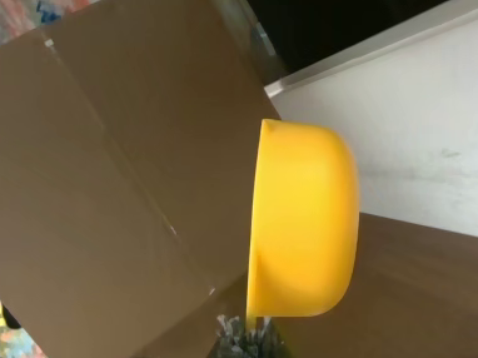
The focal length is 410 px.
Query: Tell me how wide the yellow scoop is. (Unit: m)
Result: 0.027 meters
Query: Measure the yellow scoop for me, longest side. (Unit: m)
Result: 0.049 meters
